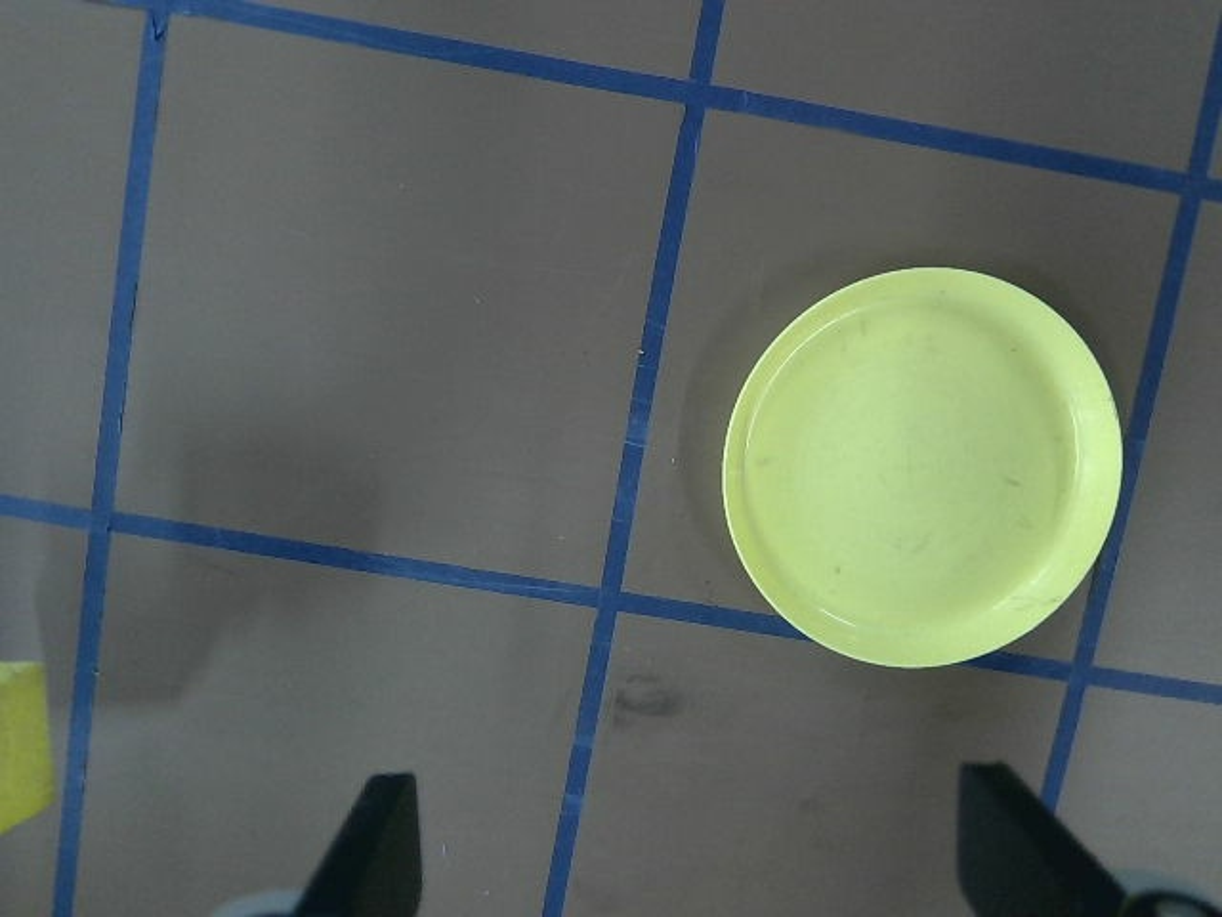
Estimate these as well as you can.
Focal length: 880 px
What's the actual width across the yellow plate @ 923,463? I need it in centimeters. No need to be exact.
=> Somewhere near 18 centimeters.
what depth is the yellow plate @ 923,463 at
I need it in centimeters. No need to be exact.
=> Roughly 41 centimeters from the viewpoint.
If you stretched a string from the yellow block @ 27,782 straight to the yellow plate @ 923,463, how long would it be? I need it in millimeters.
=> Estimated: 406 millimeters.
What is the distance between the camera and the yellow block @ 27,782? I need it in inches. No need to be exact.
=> I'd estimate 14 inches.
